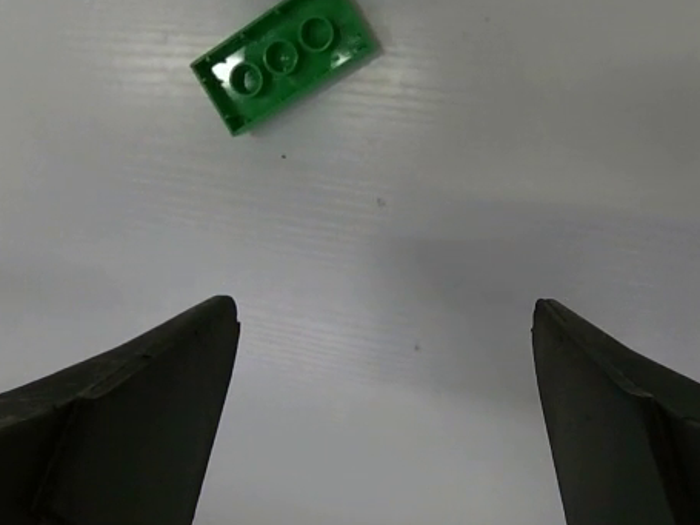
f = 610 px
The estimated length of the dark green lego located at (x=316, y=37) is 0.07 m.
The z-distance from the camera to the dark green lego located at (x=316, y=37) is 0.22 m.
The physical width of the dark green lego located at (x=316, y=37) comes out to 0.03 m.
